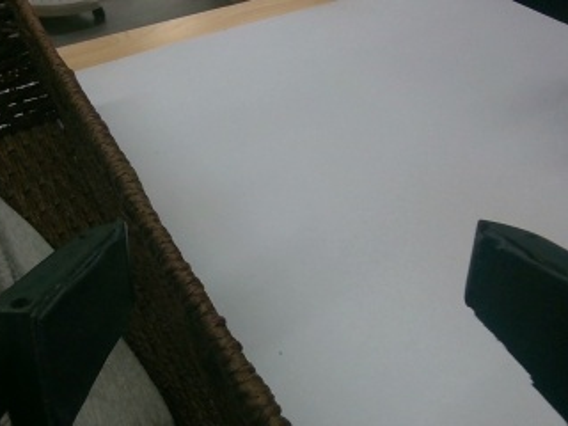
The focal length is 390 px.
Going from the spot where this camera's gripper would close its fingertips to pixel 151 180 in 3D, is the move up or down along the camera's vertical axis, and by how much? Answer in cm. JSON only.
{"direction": "up", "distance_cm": 3.4}

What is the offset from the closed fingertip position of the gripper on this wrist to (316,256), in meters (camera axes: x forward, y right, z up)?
(0.153, 0.019, -0.022)

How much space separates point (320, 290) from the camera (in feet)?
0.824

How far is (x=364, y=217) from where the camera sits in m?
0.292

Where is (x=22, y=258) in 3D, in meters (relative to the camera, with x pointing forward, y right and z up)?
(0.219, -0.155, -0.027)

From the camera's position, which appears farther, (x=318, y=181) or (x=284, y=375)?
(x=318, y=181)

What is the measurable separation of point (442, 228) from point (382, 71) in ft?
0.687

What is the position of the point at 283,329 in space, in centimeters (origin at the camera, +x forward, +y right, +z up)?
(23.2, -0.1, -7.0)

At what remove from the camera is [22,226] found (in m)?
0.235

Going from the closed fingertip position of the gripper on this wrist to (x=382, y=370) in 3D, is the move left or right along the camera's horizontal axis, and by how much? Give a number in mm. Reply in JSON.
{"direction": "right", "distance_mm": 52}

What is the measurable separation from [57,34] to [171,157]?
173.7 centimetres

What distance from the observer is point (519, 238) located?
3.21 inches

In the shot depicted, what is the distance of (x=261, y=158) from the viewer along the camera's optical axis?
324 millimetres

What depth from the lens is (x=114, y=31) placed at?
1659 millimetres

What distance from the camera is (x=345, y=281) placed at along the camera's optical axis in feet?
0.840

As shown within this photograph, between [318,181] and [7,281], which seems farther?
[318,181]

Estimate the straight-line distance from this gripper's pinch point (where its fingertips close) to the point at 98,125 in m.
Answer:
0.096

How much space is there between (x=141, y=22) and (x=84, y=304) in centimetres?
197.7

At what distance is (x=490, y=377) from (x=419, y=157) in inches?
7.15

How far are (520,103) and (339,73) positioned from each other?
184 millimetres

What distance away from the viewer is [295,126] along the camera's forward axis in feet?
1.160

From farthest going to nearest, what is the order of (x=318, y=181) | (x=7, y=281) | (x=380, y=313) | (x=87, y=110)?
(x=318, y=181) → (x=380, y=313) → (x=7, y=281) → (x=87, y=110)

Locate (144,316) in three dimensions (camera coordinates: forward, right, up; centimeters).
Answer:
(22.3, -8.2, -6.1)

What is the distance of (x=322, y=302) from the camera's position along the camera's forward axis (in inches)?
9.65

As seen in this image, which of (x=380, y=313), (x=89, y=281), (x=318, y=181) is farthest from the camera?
(x=318, y=181)

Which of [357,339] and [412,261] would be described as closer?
[357,339]

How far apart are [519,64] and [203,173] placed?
383 mm
